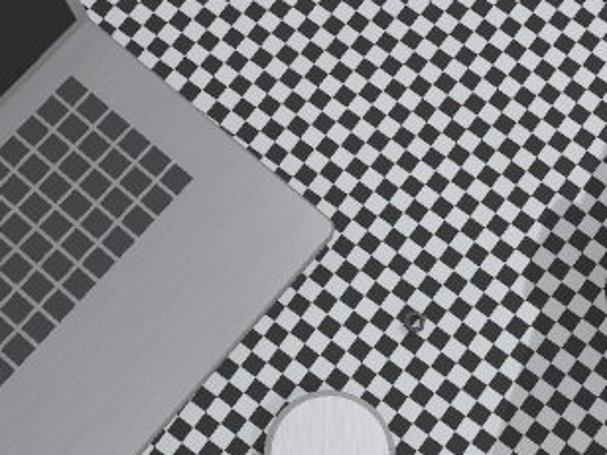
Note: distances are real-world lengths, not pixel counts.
Measure the straight-line distance from the spot at pixel (521, 164) to the spot at pixel (148, 337). Answer: 279 millimeters
Depth estimate for the spot at pixel (148, 337), please. Answer: 798 millimeters
What distance separates the spot at pixel (156, 264) from the camera? Answer: 811 millimeters
depth of the spot at pixel (606, 389) Answer: 813 millimeters
I'd like to know the distance between the spot at pixel (261, 168) and the spot at pixel (428, 298). Answer: 142 millimeters
How long would a straight line from the spot at pixel (168, 331) to the spot at pixel (606, 389) be? Answer: 289 millimeters
Depth to the spot at pixel (168, 331), please. Answer: 800 millimeters
